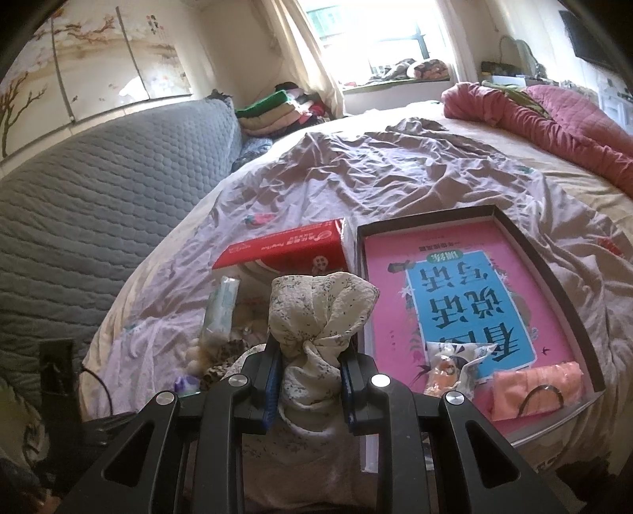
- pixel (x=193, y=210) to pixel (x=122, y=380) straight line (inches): 28.3
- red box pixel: (x=285, y=247)
